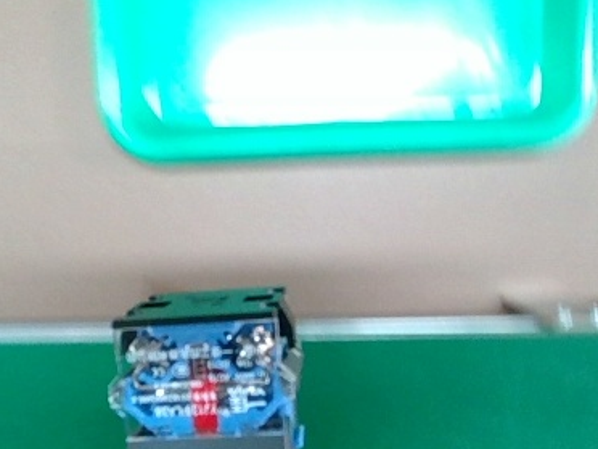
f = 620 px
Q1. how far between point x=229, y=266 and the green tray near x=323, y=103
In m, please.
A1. 0.105 metres.

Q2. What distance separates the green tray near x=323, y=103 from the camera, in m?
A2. 0.348 metres.

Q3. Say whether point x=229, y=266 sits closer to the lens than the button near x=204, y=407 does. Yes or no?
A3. No.

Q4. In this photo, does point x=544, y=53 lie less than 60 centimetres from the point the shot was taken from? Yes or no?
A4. Yes.

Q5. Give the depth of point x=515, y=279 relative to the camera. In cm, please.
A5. 35.5 centimetres.

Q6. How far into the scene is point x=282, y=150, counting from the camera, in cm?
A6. 32.9 centimetres.

